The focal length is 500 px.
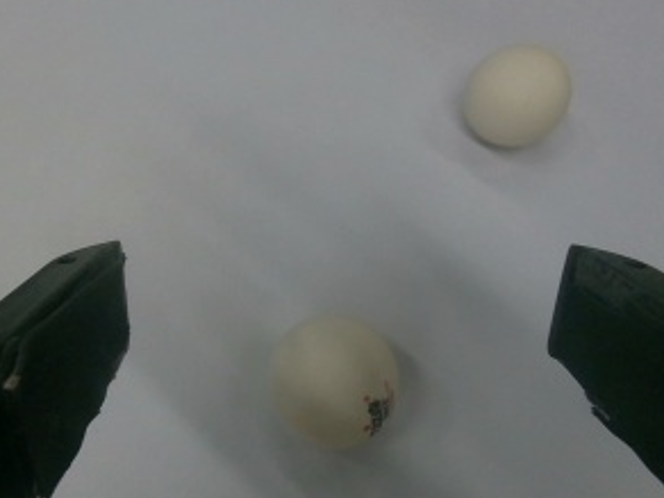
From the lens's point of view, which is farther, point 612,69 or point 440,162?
point 612,69

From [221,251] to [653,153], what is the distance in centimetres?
19.4

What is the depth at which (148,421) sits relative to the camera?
16.5 centimetres

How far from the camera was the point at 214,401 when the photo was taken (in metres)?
0.17

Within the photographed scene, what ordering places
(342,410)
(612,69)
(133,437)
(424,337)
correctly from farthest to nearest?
(612,69), (424,337), (133,437), (342,410)

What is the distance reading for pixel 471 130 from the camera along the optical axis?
226 mm

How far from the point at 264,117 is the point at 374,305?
98 millimetres

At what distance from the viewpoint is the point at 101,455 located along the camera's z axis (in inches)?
6.26

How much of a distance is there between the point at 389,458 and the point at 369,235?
82mm

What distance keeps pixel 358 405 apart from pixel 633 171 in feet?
0.55

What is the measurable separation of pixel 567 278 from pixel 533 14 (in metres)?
0.22

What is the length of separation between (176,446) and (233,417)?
0.02 metres

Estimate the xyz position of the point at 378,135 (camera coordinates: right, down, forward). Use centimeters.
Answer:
(2.0, -5.0, 22.1)

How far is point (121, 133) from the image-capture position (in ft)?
0.69

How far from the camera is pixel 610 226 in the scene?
21.3cm

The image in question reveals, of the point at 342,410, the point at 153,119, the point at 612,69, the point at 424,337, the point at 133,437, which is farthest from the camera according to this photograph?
the point at 612,69

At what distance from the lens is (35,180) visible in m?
0.20

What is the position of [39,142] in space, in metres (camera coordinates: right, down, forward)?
(-0.127, -0.047, 0.203)

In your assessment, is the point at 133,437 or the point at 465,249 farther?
the point at 465,249

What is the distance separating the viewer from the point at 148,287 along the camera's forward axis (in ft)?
0.60

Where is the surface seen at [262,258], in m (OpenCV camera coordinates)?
(-0.028, 0.003, 0.193)

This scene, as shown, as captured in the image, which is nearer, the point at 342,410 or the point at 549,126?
the point at 342,410

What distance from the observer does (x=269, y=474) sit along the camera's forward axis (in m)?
0.16
